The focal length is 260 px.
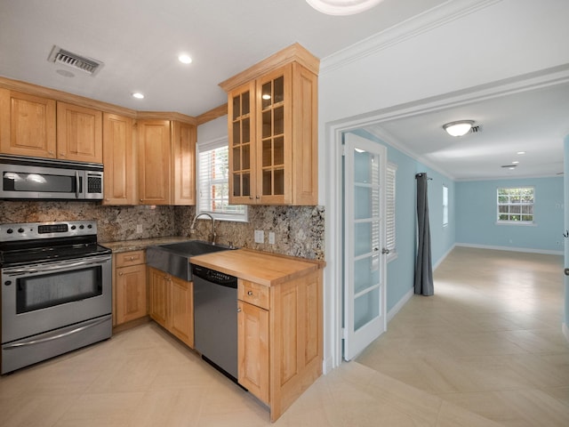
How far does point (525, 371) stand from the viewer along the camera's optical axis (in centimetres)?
228

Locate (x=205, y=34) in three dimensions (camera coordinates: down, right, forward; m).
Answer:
(-1.22, -0.54, 1.76)

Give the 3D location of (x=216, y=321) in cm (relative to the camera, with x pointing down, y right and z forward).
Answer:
(87, -55, 208)

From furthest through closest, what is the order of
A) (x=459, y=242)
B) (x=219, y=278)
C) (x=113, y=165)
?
(x=459, y=242)
(x=113, y=165)
(x=219, y=278)

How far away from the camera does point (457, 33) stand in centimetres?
147

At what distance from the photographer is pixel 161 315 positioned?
2.79 m

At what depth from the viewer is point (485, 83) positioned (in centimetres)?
140

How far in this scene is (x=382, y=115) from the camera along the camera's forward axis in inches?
72.9

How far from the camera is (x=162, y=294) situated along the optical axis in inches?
108

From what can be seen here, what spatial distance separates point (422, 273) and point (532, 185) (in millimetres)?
6654

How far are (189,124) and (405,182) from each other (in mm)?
3297

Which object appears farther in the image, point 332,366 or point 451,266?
point 451,266

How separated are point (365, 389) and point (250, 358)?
0.96 meters

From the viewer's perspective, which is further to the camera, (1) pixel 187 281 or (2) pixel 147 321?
(2) pixel 147 321

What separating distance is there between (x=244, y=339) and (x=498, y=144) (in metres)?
4.75

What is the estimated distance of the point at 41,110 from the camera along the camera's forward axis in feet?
8.35

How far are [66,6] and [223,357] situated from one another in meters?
2.54

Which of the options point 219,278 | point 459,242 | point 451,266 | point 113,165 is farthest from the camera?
point 459,242

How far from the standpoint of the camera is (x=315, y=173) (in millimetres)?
2180

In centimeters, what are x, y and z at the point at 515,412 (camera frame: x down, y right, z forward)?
(139, 161, 181)

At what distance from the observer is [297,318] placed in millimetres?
1896

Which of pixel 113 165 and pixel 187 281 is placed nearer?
pixel 187 281

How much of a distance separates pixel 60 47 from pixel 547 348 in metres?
5.13
